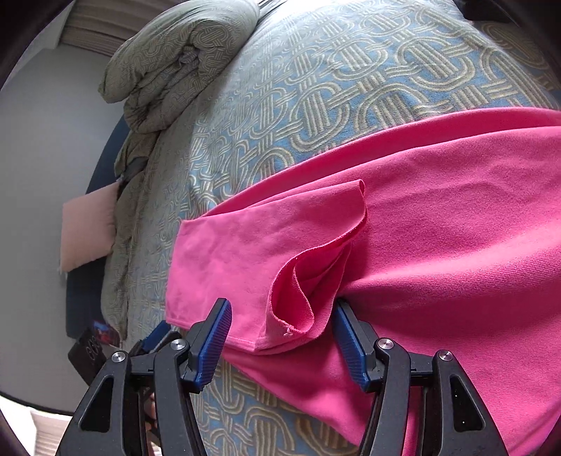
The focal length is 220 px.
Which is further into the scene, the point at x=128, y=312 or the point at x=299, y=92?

The point at x=128, y=312.

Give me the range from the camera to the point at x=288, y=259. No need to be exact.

About 14 centimeters.

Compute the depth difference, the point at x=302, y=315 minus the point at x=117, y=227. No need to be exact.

About -62 centimeters.

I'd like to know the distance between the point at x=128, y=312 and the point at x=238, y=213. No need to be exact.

About 65 centimeters.

